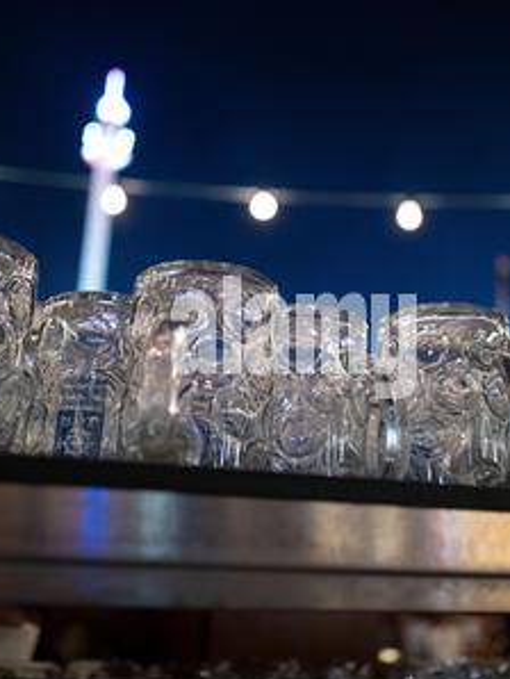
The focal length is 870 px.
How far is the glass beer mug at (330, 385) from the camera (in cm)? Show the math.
Edge pixels: (347, 294), (347, 475)
True span ≈ 17.3 cm
Span in pixels = 475 - 294 = 181 px
Distance from the camera = focal length * true span / span in pixels = 870 * 17.3 / 181 = 83.2 cm
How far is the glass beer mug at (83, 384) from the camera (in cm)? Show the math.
Edge pixels: (87, 291), (75, 457)
True span ≈ 16.6 cm
Span in pixels = sqrt((87 - 75)^2 + (457 - 291)^2) = 166 px
Distance from the camera = focal length * true span / span in pixels = 870 * 16.6 / 166 = 87.0 cm
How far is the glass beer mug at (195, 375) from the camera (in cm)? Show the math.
Edge pixels: (204, 260), (204, 465)
True span ≈ 18.9 cm
Span in pixels = 465 - 260 = 205 px
Distance from the camera = focal length * true span / span in pixels = 870 * 18.9 / 205 = 80.2 cm
